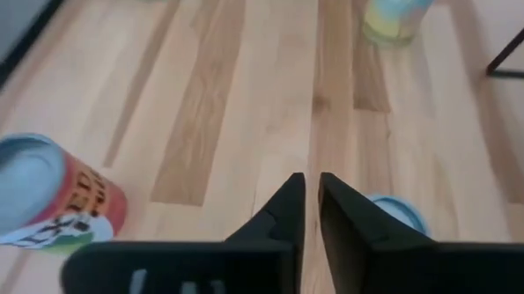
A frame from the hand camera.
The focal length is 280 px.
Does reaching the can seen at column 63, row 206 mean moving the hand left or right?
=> Going by the photo, left.
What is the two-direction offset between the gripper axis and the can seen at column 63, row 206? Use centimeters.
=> The gripper should go 14.2 centimeters left and 4.1 centimeters down.
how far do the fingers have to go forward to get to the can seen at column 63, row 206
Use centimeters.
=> Something like 4.5 centimeters.
